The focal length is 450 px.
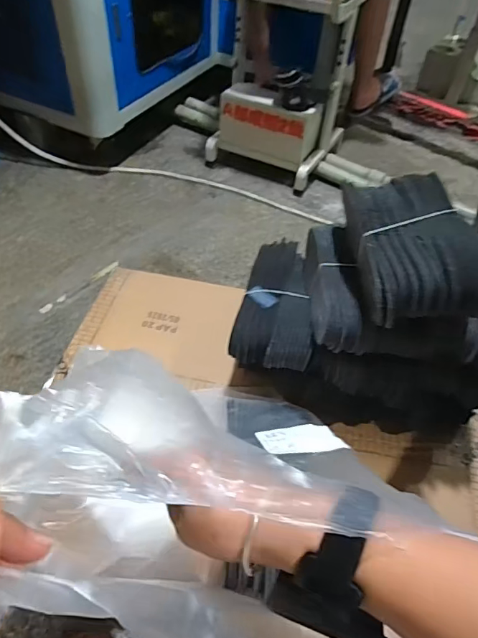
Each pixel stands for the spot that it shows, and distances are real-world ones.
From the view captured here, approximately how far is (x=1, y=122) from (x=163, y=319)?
50.54 inches

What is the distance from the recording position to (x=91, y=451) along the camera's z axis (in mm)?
200

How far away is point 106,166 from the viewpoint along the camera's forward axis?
1.667 metres

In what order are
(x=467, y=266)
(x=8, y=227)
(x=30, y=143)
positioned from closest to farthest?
(x=467, y=266) < (x=8, y=227) < (x=30, y=143)

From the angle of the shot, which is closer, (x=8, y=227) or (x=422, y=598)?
(x=422, y=598)

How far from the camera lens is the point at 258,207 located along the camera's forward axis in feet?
5.123

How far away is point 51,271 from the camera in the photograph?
1268 mm

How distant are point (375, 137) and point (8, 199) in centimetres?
149.8

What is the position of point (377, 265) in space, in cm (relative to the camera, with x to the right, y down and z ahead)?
(13.4, -5.1, 43.1)

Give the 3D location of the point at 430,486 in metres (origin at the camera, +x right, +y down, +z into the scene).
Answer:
(0.239, 0.210, 0.560)

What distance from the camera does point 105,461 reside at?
203mm

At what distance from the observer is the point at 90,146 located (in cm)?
164.3

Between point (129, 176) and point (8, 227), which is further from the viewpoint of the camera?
point (129, 176)

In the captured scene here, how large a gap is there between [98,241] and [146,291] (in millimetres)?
718

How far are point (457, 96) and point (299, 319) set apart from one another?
210.5 centimetres

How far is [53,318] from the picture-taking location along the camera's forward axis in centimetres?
116.2

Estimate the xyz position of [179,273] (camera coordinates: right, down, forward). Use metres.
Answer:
(-0.174, -0.131, 1.297)

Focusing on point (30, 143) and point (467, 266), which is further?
point (30, 143)

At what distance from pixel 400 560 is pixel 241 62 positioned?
5.837ft

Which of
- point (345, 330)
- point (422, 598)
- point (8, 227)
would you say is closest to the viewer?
point (422, 598)

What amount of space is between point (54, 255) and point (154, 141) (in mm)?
870

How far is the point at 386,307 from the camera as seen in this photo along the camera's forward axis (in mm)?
418

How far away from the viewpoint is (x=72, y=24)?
130.4 centimetres
